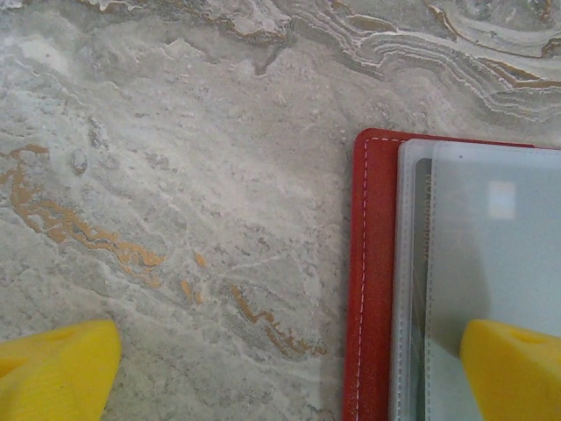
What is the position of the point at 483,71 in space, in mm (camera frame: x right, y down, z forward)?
(68, -48, 117)

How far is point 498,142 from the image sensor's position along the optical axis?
113 millimetres

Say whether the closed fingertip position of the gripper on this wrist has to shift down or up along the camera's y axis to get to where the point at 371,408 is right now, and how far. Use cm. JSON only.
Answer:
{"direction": "down", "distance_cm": 2.1}

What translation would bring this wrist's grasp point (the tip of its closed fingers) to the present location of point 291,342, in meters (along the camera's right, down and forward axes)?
(0.001, 0.003, 0.007)

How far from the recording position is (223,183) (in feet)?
0.347

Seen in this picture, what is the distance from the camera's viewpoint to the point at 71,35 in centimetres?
11.0

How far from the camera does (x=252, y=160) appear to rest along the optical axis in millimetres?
107

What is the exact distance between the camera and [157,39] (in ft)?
0.366

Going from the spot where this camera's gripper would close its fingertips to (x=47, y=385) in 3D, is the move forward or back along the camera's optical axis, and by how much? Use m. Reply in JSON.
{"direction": "back", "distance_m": 0.025}

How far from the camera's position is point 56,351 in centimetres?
7.2

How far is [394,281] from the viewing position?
0.102 m

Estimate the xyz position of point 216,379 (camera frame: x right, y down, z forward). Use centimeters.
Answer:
(-1.9, 4.8, 9.8)

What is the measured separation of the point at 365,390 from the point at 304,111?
0.086 meters

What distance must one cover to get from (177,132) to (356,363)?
0.088 meters

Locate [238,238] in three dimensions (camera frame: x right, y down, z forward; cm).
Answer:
(-1.4, 0.8, 10.4)

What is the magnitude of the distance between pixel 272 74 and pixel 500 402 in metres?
0.109

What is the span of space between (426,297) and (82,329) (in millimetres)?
92

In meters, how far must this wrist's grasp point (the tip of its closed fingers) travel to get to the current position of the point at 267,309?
0.012

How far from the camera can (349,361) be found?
0.326ft

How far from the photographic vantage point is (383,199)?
0.344 ft

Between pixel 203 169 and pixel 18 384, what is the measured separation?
67mm
